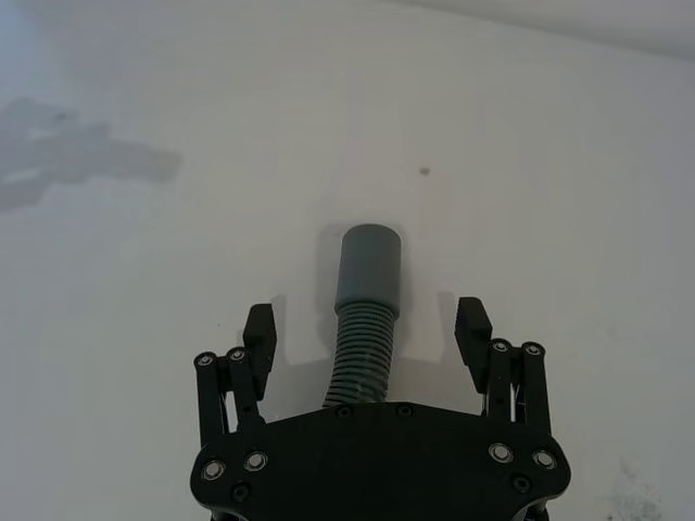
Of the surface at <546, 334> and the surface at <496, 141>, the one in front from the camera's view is the surface at <546, 334>.
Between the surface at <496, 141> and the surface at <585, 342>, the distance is 12.0cm.
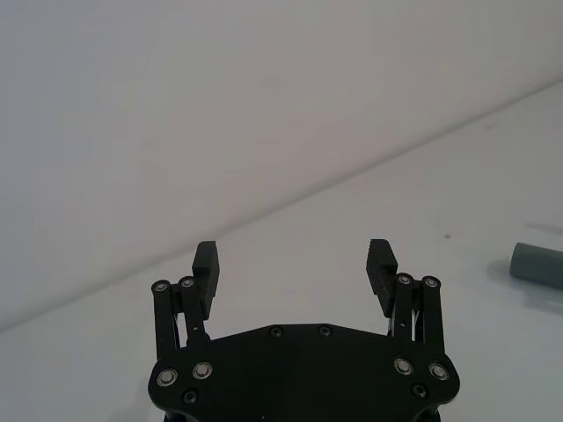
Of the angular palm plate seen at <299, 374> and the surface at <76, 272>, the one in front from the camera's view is the angular palm plate seen at <299, 374>.
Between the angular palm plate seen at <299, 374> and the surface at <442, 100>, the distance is 53.9cm.
